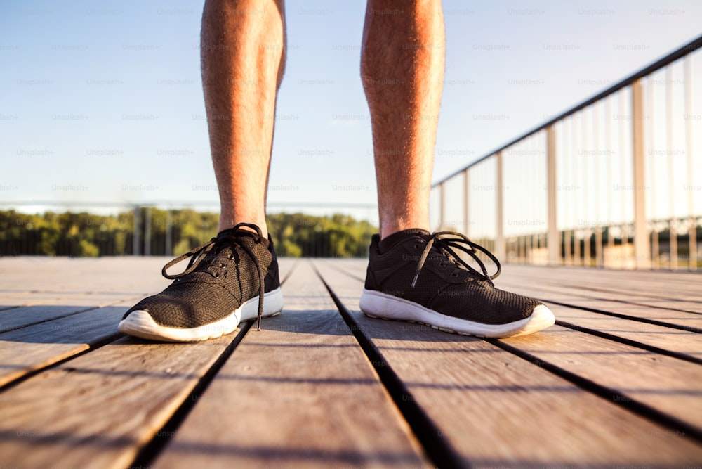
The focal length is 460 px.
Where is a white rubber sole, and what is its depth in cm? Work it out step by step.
Pixel: (449, 322)
Edge pixels: (359, 305), (552, 325)
Apparent size = √((552 - 359)² + (325 - 305)²) = 194 px
Real size ≈ 27.2 cm
Distance from the camera = focal length · real size / apparent size = 460 · 27.2 / 194 = 64.5 cm
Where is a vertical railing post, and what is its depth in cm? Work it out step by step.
Pixel: (689, 163)
Edge pixels: (687, 58), (693, 268)
Apparent size = √((693 - 687)² + (268 - 58)²) = 210 px
Real size ≈ 86.8 cm
Distance from the camera = focal length · real size / apparent size = 460 · 86.8 / 210 = 190.1 cm
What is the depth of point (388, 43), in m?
0.801
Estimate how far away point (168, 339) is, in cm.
54.7
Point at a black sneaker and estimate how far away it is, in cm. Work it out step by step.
Pixel: (444, 287)
Edge pixels: (368, 261), (552, 323)
Apparent size = √((552 - 368)² + (323 - 261)²) = 194 px
Real size ≈ 28.6 cm
Distance from the camera = focal length · real size / apparent size = 460 · 28.6 / 194 = 67.8 cm
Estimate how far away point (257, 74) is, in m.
0.786
